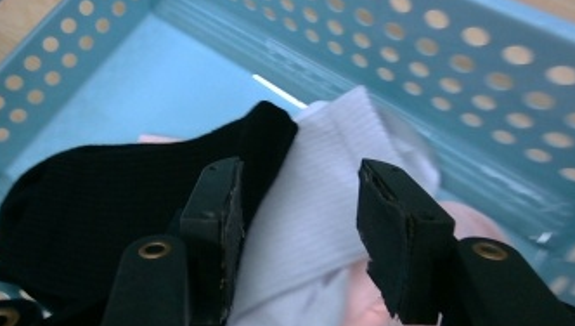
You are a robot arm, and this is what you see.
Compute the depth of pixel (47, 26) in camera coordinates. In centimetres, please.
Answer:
20.2 cm
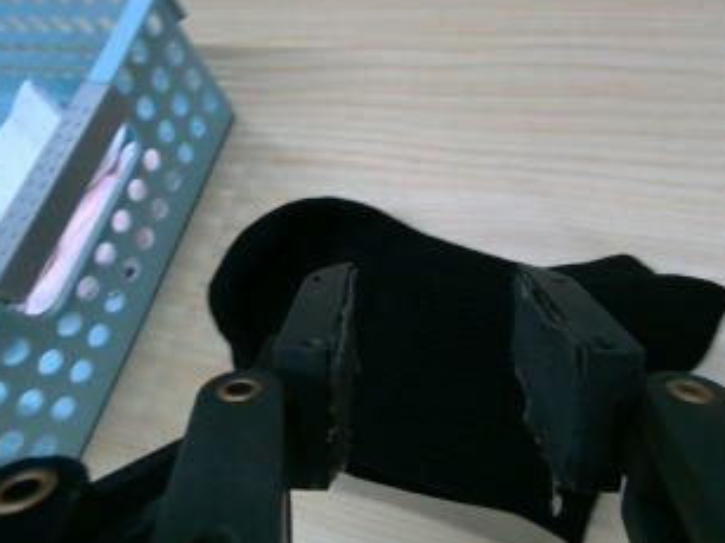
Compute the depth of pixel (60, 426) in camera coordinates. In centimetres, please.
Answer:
20.4 cm
